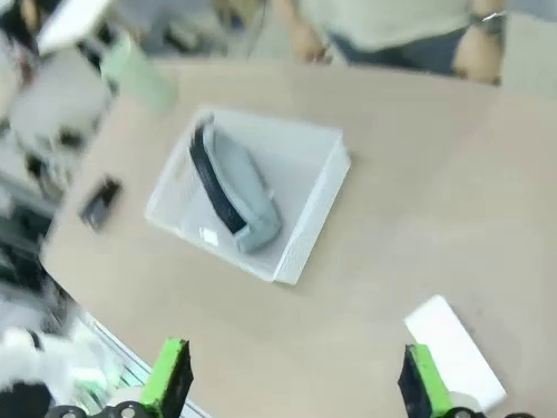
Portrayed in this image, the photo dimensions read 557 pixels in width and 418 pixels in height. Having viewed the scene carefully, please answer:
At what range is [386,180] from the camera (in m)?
0.536

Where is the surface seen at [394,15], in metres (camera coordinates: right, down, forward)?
(0.187, -0.313, 0.576)

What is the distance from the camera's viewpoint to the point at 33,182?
97.23 inches

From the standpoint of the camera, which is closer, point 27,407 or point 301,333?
point 301,333

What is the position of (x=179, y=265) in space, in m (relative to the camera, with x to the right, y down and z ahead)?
(-0.169, 0.097, 0.669)

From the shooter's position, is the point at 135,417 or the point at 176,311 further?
the point at 176,311

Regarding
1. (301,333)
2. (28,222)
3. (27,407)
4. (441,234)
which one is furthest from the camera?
(28,222)

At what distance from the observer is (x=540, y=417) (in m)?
0.334

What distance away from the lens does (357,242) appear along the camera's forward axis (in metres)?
0.525

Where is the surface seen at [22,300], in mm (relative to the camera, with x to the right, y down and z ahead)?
(-1540, 536, 2032)

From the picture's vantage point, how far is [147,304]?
0.676m

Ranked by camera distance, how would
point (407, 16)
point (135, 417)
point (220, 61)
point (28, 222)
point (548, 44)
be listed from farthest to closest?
point (28, 222)
point (548, 44)
point (220, 61)
point (407, 16)
point (135, 417)

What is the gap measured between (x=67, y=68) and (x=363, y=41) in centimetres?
383.2

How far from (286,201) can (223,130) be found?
0.178 m

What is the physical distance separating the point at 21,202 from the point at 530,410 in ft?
8.226

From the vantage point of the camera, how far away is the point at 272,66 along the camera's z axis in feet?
2.399

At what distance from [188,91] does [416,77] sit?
483mm

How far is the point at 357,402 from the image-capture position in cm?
44.6

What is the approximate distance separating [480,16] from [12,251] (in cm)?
249.8

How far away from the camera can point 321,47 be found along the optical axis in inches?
29.13

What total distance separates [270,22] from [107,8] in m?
1.074

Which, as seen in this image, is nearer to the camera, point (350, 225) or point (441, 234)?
point (441, 234)

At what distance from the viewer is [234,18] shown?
2.151 metres
